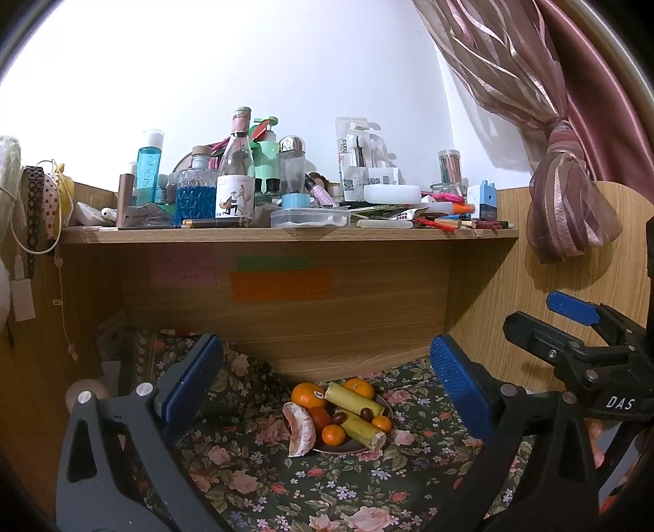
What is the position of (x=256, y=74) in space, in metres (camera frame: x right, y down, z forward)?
(-0.158, -0.432, 0.436)

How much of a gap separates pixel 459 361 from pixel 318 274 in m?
0.44

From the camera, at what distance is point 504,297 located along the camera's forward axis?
0.42 m

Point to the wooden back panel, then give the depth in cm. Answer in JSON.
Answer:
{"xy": [286, 323], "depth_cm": 51.0}

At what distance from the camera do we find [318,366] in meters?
0.54

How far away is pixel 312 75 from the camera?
46.8 cm

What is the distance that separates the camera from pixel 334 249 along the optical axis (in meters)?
0.52

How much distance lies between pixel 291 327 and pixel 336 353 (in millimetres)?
124

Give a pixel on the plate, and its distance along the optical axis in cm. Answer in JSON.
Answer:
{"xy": [352, 449], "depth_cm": 30.1}

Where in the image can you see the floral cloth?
(311, 491)

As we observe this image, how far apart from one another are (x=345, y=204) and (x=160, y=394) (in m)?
0.38

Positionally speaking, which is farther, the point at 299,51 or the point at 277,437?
the point at 299,51

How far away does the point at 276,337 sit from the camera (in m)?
0.51

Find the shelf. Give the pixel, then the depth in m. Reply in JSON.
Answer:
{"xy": [286, 235], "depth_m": 0.276}

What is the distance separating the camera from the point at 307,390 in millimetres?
405

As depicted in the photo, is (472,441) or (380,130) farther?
(380,130)

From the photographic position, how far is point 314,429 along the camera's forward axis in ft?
1.10

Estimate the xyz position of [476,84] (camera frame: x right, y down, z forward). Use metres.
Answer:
(0.268, -0.320, 0.303)

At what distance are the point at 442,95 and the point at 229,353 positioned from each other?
2.762 feet

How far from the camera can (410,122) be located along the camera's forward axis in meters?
0.54

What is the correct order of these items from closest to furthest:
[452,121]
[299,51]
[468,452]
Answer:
[468,452]
[299,51]
[452,121]
